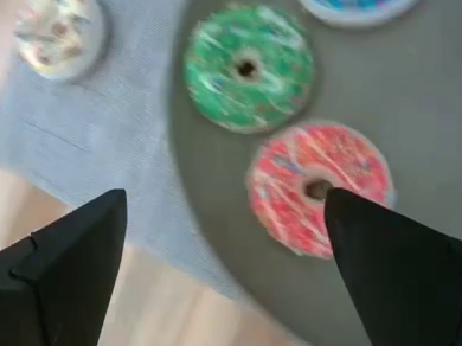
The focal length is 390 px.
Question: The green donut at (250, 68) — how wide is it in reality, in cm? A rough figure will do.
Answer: 5

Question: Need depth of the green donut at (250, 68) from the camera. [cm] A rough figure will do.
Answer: 15

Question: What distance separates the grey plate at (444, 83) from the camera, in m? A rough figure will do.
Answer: 0.13

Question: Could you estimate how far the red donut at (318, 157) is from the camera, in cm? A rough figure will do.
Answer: 14

